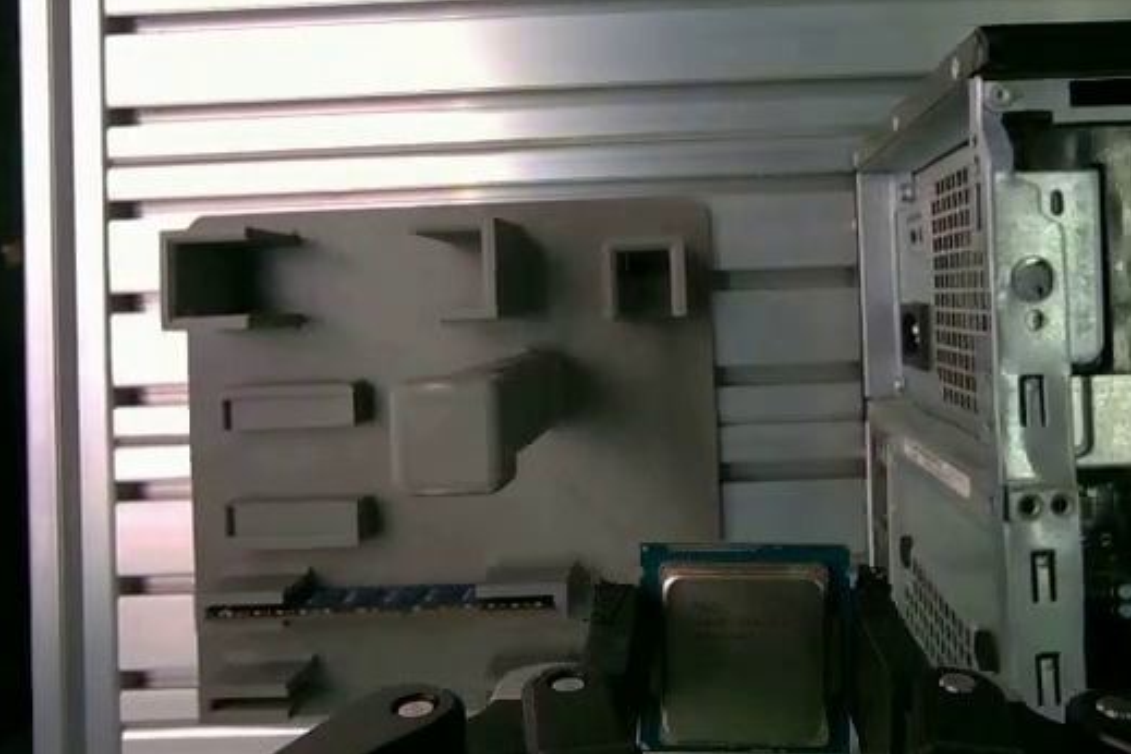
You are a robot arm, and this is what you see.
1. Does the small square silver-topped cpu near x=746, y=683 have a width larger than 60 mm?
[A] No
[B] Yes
[A] No
